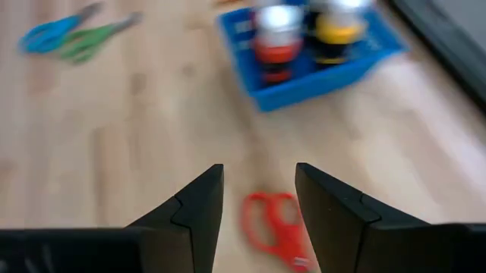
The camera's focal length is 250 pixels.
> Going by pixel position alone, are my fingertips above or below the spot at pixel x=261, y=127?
below
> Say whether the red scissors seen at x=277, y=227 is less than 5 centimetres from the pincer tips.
no
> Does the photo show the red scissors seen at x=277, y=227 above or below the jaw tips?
below
